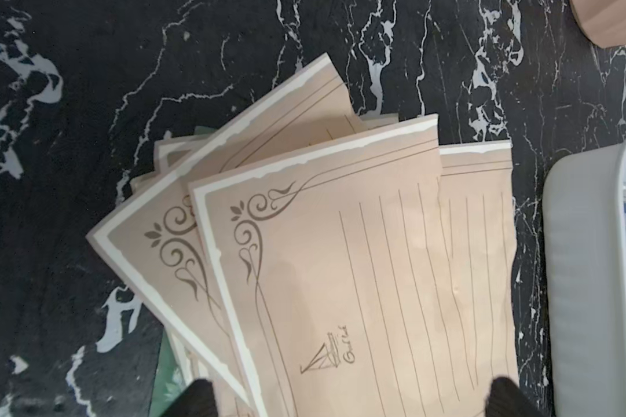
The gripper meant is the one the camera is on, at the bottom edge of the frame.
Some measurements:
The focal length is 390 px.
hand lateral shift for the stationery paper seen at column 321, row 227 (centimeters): 1.5 left
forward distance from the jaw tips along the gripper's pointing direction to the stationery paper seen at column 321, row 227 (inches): 3.4
